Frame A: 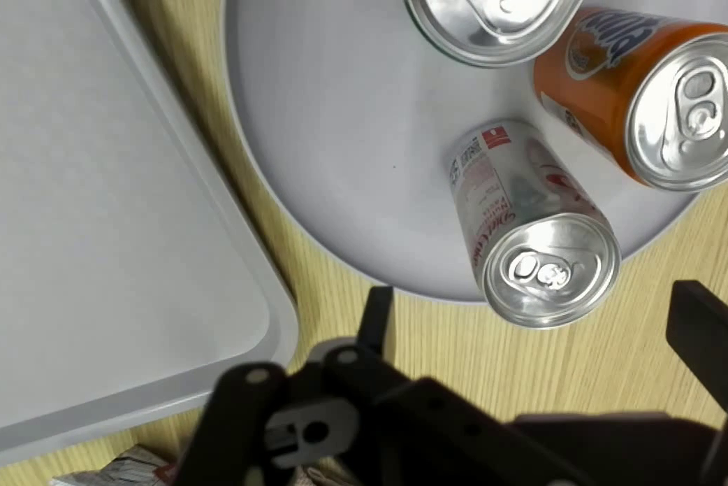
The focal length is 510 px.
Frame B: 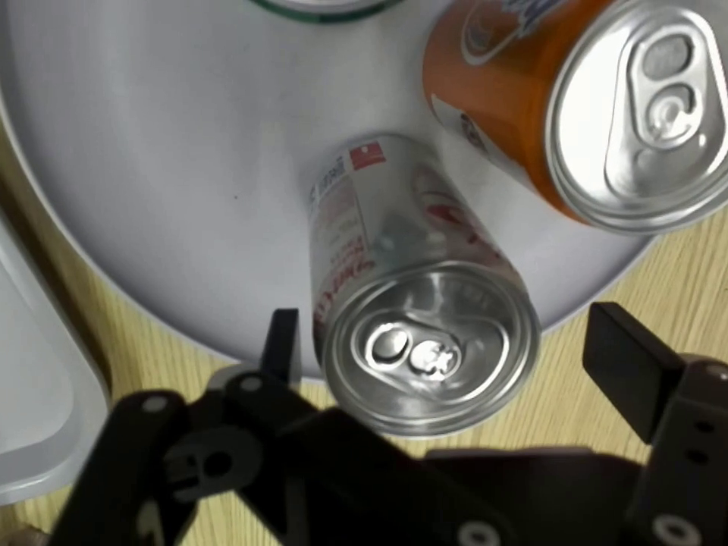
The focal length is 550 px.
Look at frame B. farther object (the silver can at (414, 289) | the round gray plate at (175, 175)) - the round gray plate
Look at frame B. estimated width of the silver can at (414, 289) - 5 centimeters
